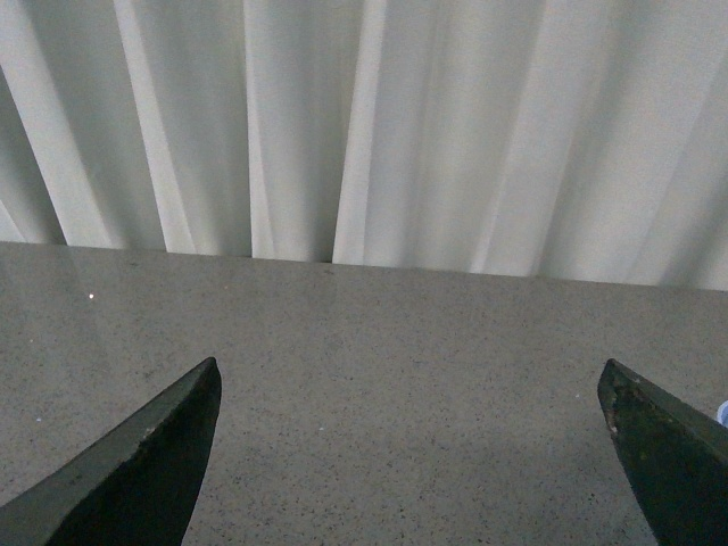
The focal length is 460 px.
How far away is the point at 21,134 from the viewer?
0.615 meters

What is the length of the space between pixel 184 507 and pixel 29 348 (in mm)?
527

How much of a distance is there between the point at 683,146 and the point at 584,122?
112 millimetres

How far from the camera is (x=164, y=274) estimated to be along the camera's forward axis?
2.070ft

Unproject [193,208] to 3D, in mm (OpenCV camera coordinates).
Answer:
(-235, -99, 628)

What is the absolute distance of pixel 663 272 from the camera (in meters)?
0.638

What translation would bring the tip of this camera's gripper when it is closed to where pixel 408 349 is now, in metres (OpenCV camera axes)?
(0.042, 0.057, 0.408)

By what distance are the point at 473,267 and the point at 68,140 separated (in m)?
0.572

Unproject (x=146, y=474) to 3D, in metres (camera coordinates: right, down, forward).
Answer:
(-0.034, 0.031, 0.071)

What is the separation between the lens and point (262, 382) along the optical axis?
0.460 meters

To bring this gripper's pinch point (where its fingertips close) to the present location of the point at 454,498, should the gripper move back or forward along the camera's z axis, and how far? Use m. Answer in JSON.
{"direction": "forward", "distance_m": 0.256}

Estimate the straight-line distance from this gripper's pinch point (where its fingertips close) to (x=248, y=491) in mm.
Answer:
312

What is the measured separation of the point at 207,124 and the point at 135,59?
107 mm

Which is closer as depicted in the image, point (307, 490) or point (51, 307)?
point (307, 490)

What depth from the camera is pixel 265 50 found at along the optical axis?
49.2cm

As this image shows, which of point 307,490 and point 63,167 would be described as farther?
point 63,167

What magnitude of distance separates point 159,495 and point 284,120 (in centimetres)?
52.6

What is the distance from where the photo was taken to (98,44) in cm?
54.1

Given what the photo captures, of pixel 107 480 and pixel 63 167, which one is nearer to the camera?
pixel 107 480

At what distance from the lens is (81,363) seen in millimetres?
474

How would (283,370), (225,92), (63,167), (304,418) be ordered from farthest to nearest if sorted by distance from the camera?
1. (63,167)
2. (225,92)
3. (283,370)
4. (304,418)

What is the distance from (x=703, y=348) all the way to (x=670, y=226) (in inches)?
6.49

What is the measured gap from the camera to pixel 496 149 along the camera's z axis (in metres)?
0.570

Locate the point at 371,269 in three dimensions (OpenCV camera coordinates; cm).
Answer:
(1.1, -1.6, 66.6)

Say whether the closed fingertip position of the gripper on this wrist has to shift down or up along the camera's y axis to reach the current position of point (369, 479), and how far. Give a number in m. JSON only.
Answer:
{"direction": "down", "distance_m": 0.142}

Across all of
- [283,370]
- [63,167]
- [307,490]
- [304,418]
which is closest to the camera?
[307,490]

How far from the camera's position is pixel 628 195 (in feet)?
1.857
